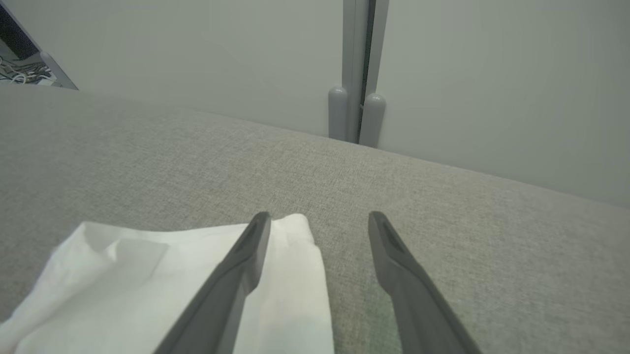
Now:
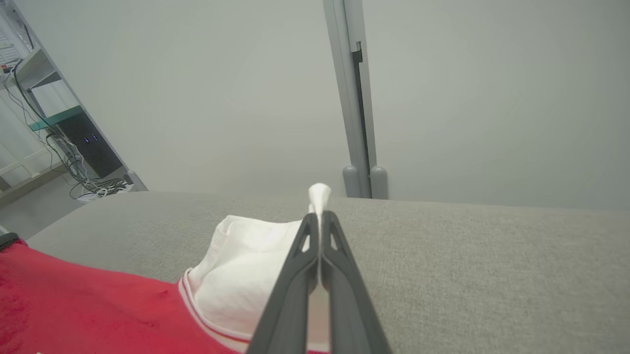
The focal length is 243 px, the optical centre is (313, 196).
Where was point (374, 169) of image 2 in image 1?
[370, 97]
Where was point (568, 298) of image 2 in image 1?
out of view
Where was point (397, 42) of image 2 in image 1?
out of view
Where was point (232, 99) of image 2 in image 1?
out of view
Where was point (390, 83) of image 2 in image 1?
out of view
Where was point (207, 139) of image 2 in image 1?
[141, 16]
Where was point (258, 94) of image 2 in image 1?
out of view
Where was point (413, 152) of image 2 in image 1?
[428, 82]
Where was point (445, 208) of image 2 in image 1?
[494, 190]
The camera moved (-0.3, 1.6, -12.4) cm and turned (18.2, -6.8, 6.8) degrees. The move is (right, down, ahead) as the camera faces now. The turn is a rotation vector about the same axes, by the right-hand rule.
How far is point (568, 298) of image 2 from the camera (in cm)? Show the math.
In image 1: out of view, so can't triangulate
Depth by eye ≈ 15.6 cm
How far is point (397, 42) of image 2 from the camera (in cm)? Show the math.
In image 1: out of view, so can't triangulate
Depth by eye ≈ 42.2 cm
